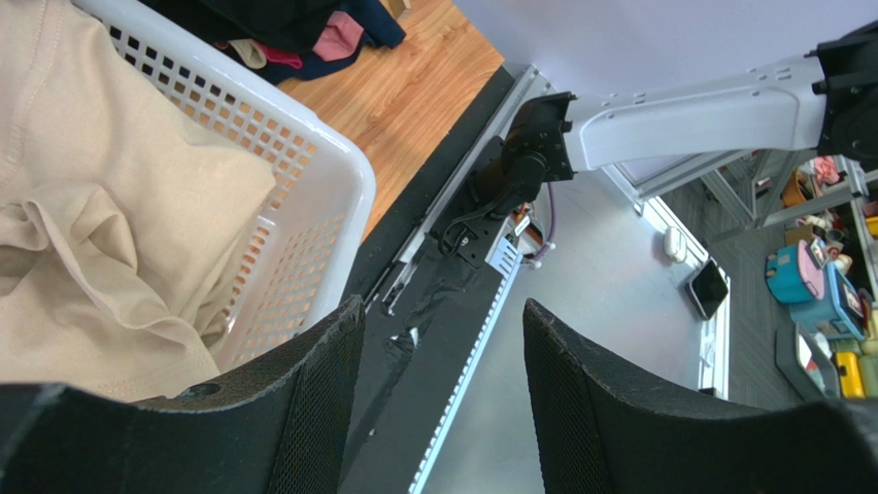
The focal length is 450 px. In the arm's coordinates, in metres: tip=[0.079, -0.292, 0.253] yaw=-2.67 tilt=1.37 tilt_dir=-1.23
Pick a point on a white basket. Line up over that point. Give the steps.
White basket: pixel (297, 262)
Where the gripper would land: (261, 391)
Offset right in the picture ≈ -0.002 m
Offset up in the picture ≈ 0.088 m
Picture right, in the arm's axes = (cos(yaw), sin(yaw)) = (cos(-2.67), sin(-2.67)) = (-0.891, -0.454)
Picture up, in the arm's axes = (-sin(yaw), cos(yaw)) = (0.454, -0.891)
Move = offset right × picture right + offset up × picture up = -0.002 × (-0.891, -0.454) + 0.088 × (0.454, -0.891) = (0.042, -0.077) m
Goal = tip + move = (0.079, -0.292) + (0.042, -0.077) = (0.121, -0.369) m
Length of the move = √(0.042² + (-0.077)²) = 0.088 m
Lined up already (within 0.02 m)? 0.088 ≥ 0.02, so no
